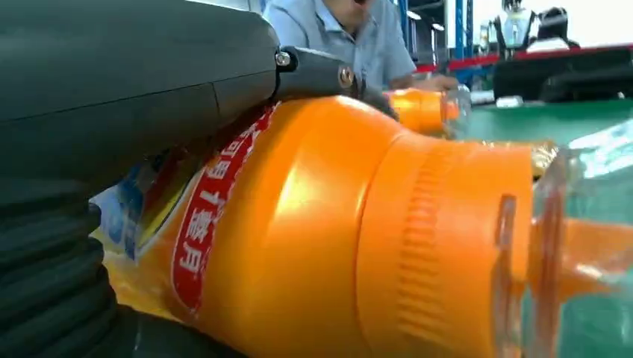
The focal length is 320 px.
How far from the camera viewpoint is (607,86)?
0.594m

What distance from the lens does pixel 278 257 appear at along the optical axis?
0.085m
